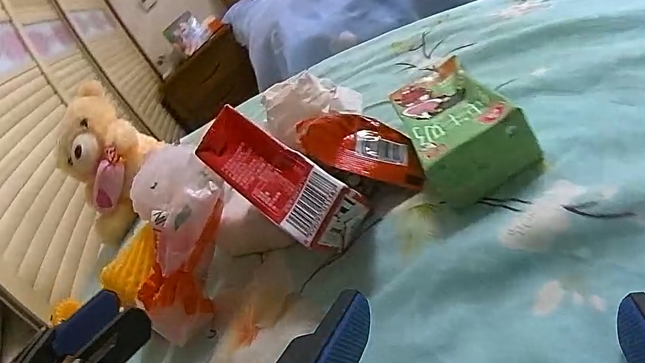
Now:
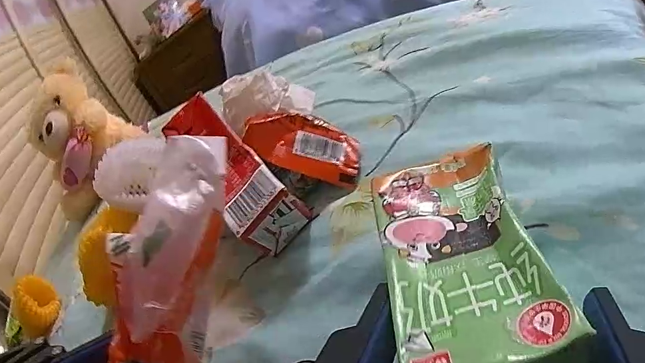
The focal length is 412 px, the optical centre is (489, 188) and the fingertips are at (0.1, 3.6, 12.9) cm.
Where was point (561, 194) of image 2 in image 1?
[639, 181]
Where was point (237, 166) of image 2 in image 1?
[287, 172]
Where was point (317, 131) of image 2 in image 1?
[376, 132]
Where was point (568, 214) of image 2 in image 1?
out of view
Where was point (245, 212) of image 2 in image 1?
[308, 219]
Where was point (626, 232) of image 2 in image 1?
out of view
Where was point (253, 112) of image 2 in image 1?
[302, 116]
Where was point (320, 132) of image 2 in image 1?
[379, 133]
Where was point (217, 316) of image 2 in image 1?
[278, 332]
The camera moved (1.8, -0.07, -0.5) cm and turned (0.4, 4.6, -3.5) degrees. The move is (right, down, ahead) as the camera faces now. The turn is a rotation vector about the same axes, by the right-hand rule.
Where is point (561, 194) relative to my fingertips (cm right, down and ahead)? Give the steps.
In image 1: (639, 181)
Lens distortion: too large to triangulate
Depth ≈ 16.2 cm
Right of the camera = (x − centre x) × depth / focal length = (561 − 489) × 16.2 / 412 = 2.8 cm
Down from the camera = (y − centre y) × depth / focal length = (194 − 188) × 16.2 / 412 = 0.2 cm
Offset = (right, down, depth) − fingertips = (2.8, 0.2, 16.2) − (0.1, 3.6, 12.9) = (2.7, -3.4, 3.3) cm
Is that point where the fingertips would close? no
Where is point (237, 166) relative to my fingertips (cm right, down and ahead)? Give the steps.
In image 1: (287, 172)
Lens distortion: too large to triangulate
Depth ≈ 16.9 cm
Right of the camera ≈ -12.0 cm
Down from the camera ≈ -1.1 cm
Offset = (right, down, depth) − fingertips = (-12.0, -1.1, 16.9) − (0.1, 3.6, 12.9) = (-12.1, -4.7, 4.0) cm
Is that point where the fingertips would close? no
